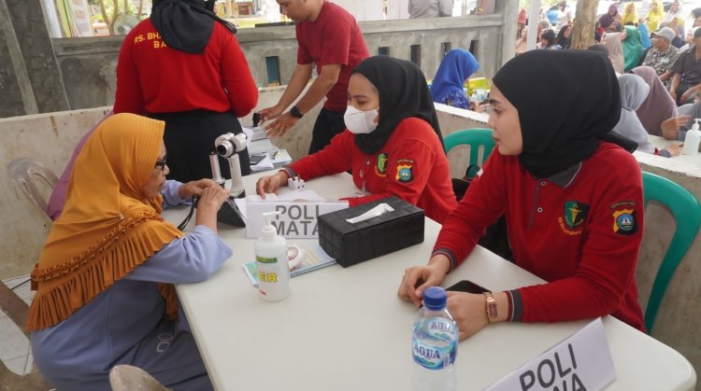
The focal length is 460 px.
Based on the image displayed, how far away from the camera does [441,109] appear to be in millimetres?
2768

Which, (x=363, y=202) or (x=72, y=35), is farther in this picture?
(x=72, y=35)

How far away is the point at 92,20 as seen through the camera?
5.91 m

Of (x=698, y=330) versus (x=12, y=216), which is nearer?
(x=698, y=330)

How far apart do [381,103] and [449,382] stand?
1159mm

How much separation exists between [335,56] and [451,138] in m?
0.80

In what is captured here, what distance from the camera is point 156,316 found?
1375 mm

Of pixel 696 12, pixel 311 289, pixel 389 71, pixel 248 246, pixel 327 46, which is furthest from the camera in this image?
pixel 696 12

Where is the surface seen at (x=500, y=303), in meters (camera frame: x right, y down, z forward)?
(0.32, 0.23, 0.98)

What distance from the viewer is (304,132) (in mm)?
3693

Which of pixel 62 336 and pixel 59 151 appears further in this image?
pixel 59 151

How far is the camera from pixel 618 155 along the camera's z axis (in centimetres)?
109

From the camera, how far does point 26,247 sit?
298 cm

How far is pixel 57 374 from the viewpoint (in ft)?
4.03

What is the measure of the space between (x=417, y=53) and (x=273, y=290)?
18.9ft

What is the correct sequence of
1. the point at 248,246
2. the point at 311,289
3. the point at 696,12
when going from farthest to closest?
the point at 696,12, the point at 248,246, the point at 311,289

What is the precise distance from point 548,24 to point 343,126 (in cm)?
931

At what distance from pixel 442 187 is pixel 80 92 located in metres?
4.11

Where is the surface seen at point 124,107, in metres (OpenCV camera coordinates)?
(-1.05, -0.41, 2.13)

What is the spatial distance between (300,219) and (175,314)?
0.48 meters

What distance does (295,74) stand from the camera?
290 centimetres

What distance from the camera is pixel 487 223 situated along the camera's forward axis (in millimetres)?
1371

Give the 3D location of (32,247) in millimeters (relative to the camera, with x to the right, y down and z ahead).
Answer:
(-2082, 342, 2994)
